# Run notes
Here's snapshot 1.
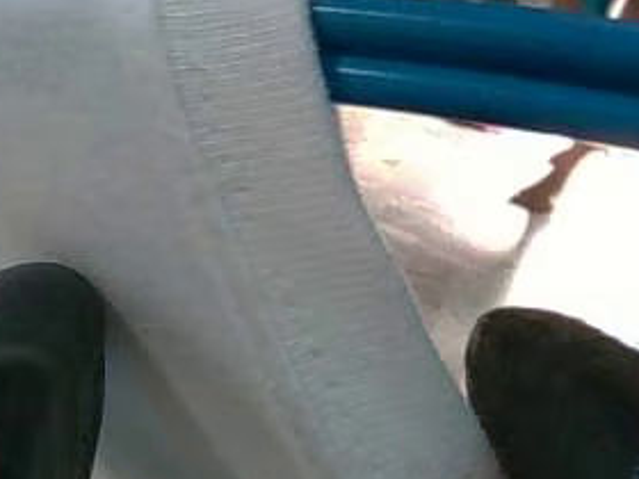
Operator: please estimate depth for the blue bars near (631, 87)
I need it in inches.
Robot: 2.9
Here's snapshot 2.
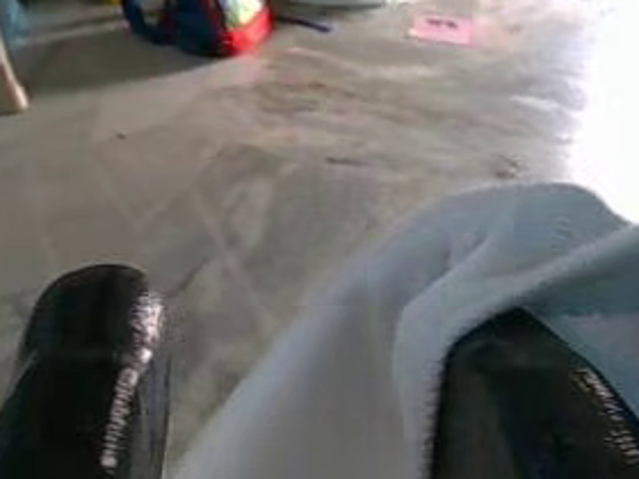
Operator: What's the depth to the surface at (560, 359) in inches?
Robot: 3.2
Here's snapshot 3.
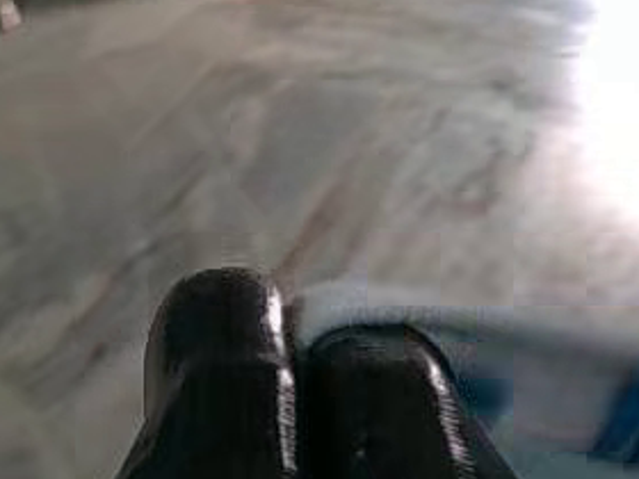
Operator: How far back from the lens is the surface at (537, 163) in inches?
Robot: 55.9
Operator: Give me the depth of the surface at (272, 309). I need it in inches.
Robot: 3.6
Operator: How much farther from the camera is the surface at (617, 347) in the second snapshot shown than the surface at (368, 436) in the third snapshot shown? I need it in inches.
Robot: 0.9
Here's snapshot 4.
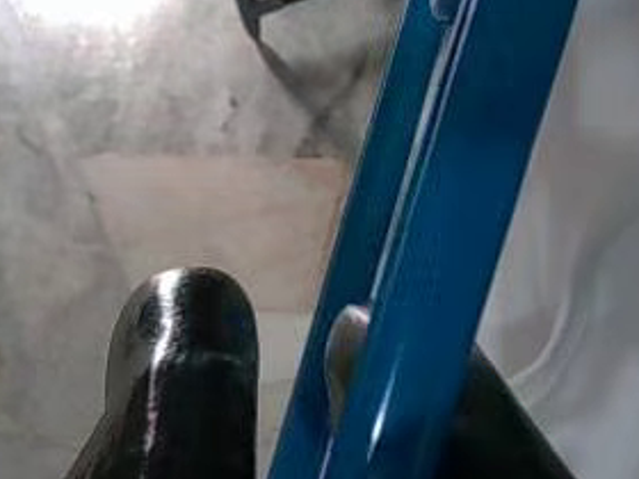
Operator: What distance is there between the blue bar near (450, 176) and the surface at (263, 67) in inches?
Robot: 45.4
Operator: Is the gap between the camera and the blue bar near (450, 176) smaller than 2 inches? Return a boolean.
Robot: False
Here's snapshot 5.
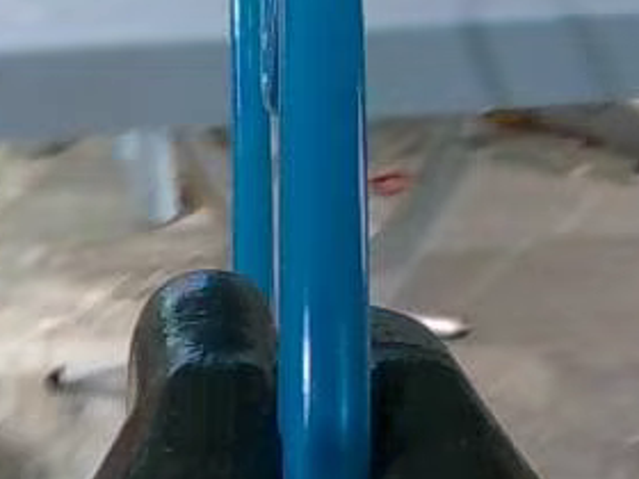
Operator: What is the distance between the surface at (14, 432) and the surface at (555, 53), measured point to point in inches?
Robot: 37.8
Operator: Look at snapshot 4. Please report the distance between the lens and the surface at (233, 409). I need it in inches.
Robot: 2.7
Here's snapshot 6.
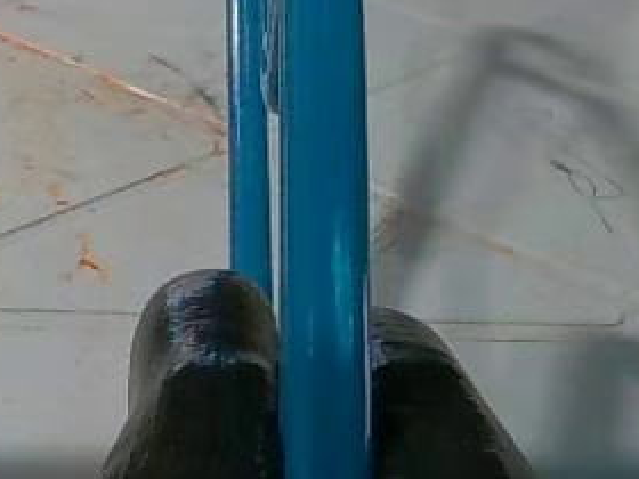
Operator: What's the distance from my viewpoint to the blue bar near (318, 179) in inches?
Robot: 2.8
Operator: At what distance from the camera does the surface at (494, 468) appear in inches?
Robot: 2.6
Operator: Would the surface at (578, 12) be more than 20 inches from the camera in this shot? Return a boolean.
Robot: False
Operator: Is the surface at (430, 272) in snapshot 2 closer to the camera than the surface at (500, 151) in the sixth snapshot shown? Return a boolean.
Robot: True
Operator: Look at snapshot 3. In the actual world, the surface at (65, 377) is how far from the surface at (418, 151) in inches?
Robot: 25.6
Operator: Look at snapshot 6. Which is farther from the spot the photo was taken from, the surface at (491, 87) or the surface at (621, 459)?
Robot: surface at (491, 87)
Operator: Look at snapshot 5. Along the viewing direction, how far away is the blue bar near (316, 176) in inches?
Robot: 2.7
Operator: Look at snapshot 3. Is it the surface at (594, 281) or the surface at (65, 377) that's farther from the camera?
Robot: surface at (594, 281)
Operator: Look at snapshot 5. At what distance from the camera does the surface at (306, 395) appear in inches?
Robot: 2.5
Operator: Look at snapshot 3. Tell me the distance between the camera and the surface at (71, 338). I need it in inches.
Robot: 42.0
